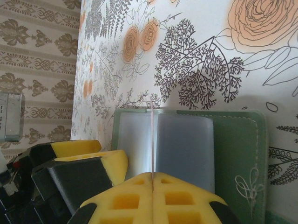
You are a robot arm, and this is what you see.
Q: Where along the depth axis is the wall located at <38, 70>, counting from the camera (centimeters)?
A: Estimated at 52.1 cm.
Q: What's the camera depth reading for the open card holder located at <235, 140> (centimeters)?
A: 8.6 cm from the camera.
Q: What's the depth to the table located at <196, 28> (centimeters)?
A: The camera is 11.8 cm from the table located at <196, 28>.
